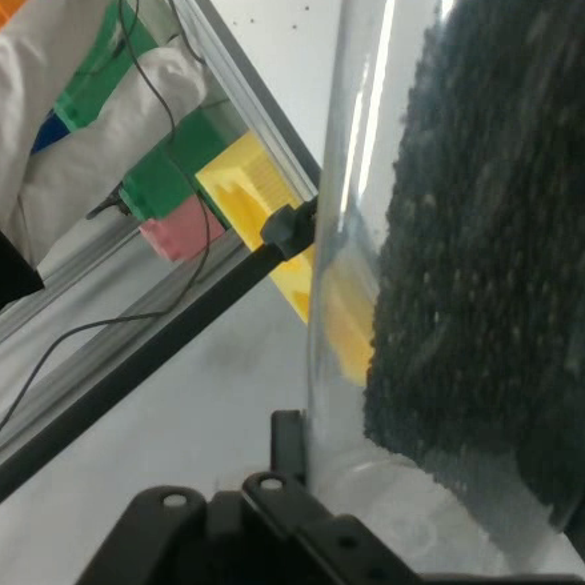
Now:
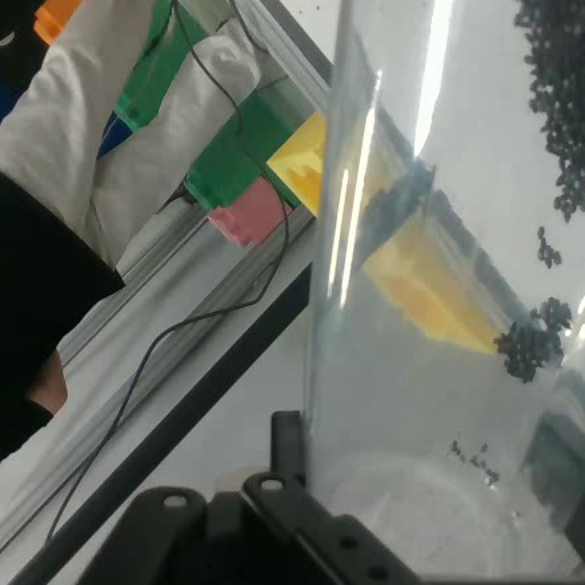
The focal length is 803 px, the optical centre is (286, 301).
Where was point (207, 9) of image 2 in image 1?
[159, 20]
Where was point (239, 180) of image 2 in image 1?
[174, 194]
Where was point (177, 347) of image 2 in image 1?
[93, 355]
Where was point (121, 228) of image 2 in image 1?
[48, 228]
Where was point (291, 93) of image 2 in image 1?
[231, 114]
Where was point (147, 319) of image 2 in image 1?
[65, 324]
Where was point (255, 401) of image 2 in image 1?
[165, 417]
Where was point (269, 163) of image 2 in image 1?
[198, 176]
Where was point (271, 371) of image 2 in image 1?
[185, 387]
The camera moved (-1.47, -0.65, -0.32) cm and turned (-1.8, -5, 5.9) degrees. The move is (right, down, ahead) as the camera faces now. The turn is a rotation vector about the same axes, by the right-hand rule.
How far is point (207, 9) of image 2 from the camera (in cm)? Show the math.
In image 1: (159, 20)
Lens distortion: small
Without the rotation = (159, 20) rotated by (1.8, 5, -5.9) degrees = (200, 6)
Disparity in x = 200 − 207 = -7 px, too small to triangulate
Depth ≈ 214.2 cm
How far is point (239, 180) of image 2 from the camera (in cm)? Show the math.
In image 1: (174, 194)
Lens distortion: small
Without the rotation = (174, 194) rotated by (1.8, 5, -5.9) degrees = (233, 178)
Disparity in x = 233 − 239 = -6 px, too small to triangulate
Depth ≈ 228.5 cm
